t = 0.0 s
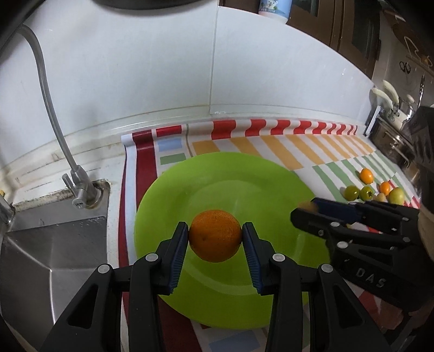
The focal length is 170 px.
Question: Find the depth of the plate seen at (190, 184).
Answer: 20.5 centimeters

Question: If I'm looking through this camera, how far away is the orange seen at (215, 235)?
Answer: 10.9 centimeters

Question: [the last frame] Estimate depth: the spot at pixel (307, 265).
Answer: 13.8 centimeters

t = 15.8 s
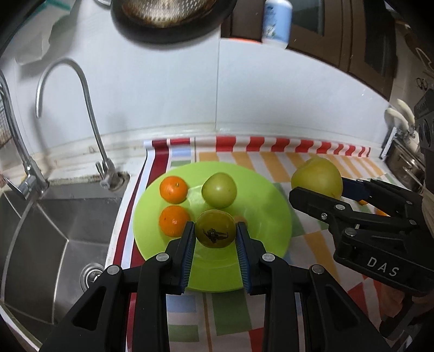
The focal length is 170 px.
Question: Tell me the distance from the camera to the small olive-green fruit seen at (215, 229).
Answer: 10.9 centimeters

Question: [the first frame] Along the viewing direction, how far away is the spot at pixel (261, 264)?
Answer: 7.6 centimeters

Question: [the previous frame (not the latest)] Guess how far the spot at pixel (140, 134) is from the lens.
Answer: 23.8 centimeters

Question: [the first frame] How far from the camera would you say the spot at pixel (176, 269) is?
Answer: 8.0 centimeters

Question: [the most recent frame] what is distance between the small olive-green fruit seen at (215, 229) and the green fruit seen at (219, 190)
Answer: 11.5 centimeters

